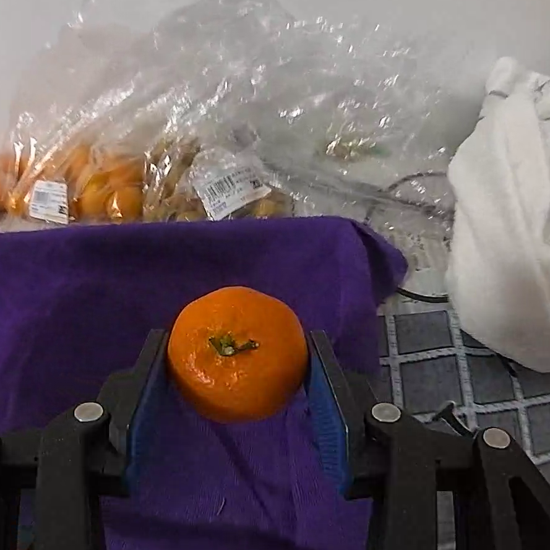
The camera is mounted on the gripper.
Query: Not the length, the width: how wide is the orange @ 237,351 (cm)?
Result: 3.9cm
Query: Which of these is closer to the viewer: the orange @ 237,351 or the grey checked cloth?
Result: The orange
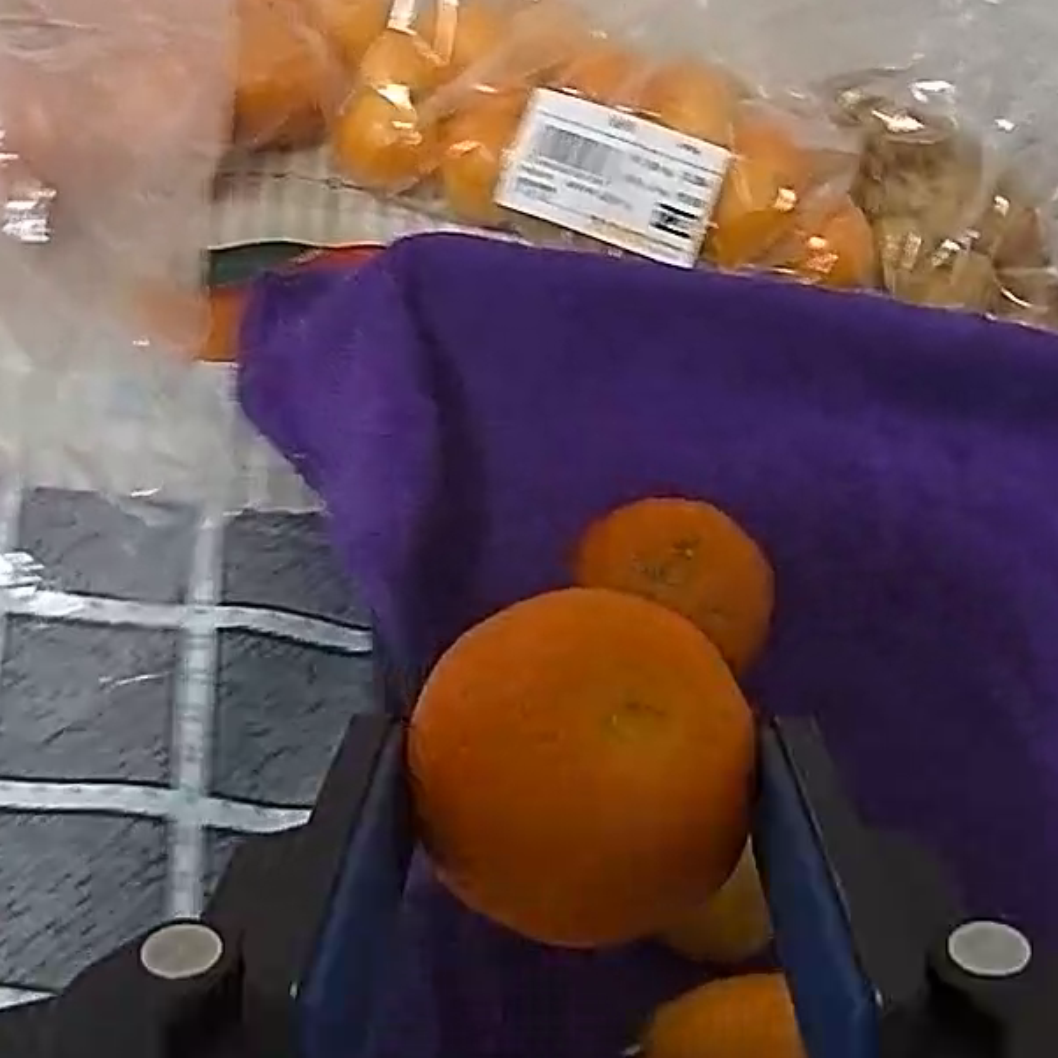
Query: Which of these is closer to the viewer: the orange @ 582,730 or the purple towel?
Result: The orange
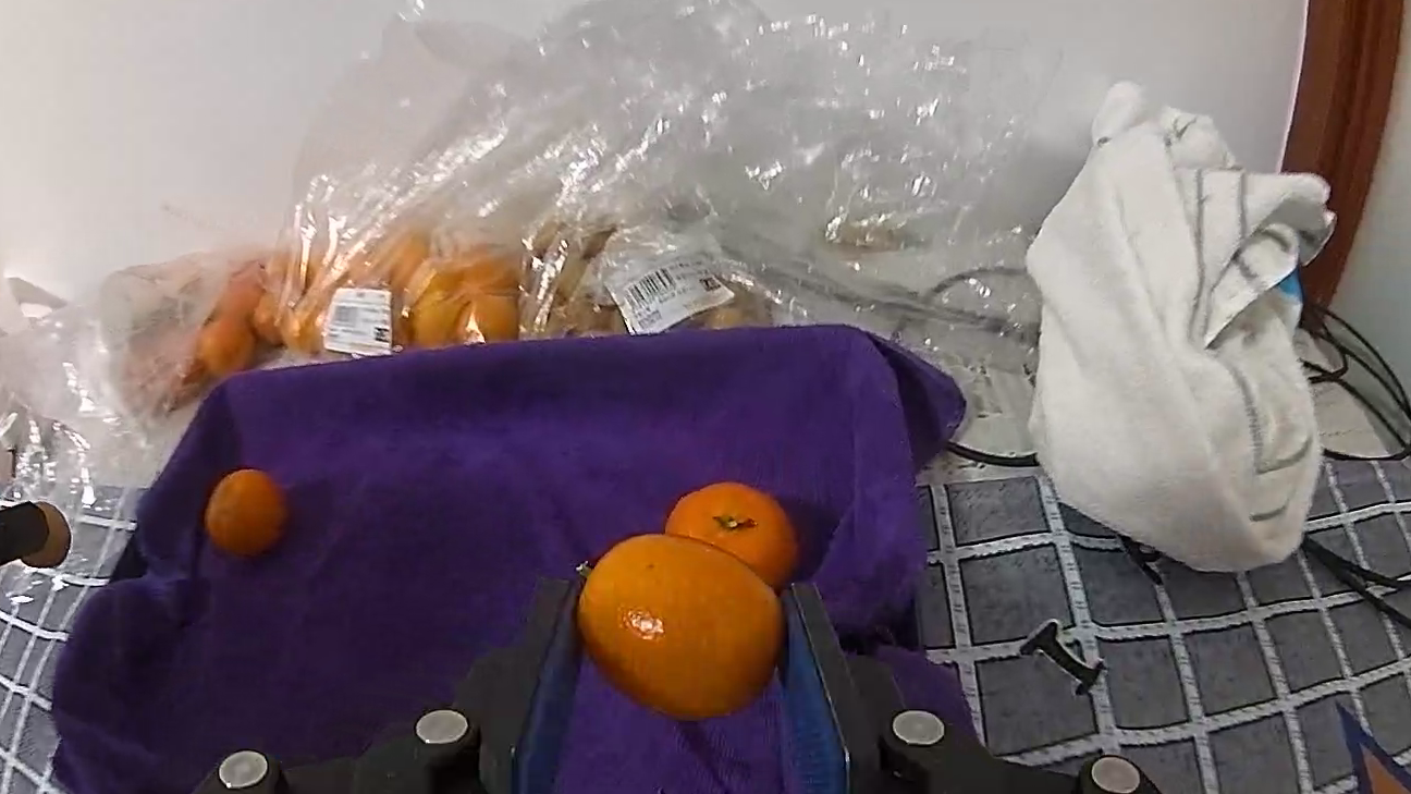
Query: Which of these is closer to the viewer: the white cloth @ 1176,429 or the orange @ 674,615?
Result: The orange
